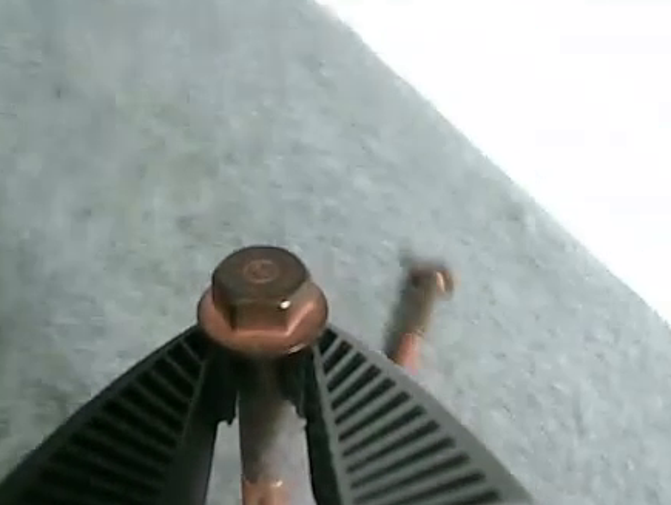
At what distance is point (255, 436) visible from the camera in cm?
12.4

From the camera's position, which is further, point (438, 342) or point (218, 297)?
point (438, 342)

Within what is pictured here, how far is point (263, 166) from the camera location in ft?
1.020

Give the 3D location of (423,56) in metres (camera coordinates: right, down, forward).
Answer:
(0.052, -0.116, 0.413)

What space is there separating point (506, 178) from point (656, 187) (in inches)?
3.43

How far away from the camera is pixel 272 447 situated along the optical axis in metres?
0.125

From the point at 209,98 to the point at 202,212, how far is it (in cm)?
6.5

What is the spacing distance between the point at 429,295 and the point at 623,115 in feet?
0.586

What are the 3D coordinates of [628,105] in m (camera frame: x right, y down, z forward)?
(0.167, -0.084, 0.409)

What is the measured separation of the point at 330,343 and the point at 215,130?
205 mm

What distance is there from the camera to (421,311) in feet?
1.062

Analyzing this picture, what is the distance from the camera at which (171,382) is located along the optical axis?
10.8 centimetres

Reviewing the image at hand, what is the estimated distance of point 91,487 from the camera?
86 millimetres

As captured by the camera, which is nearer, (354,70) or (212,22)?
(212,22)

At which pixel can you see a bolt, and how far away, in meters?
[263,295], 0.109 meters

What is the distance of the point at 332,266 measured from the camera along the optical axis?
310mm

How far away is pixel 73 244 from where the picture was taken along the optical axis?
0.224m

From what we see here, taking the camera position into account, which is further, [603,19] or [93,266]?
[603,19]
